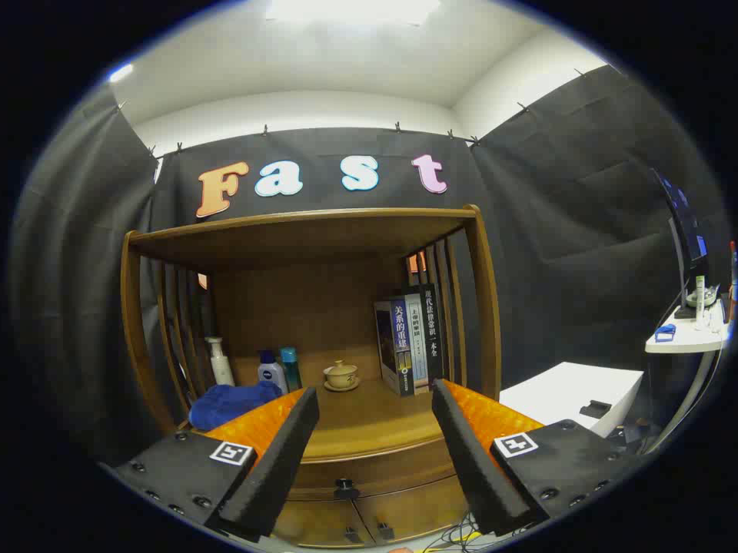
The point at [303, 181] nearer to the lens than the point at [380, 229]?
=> no
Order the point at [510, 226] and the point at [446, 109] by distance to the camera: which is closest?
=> the point at [510, 226]
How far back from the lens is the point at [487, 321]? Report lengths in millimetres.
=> 349 millimeters
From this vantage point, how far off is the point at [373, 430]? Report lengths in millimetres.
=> 354 millimeters
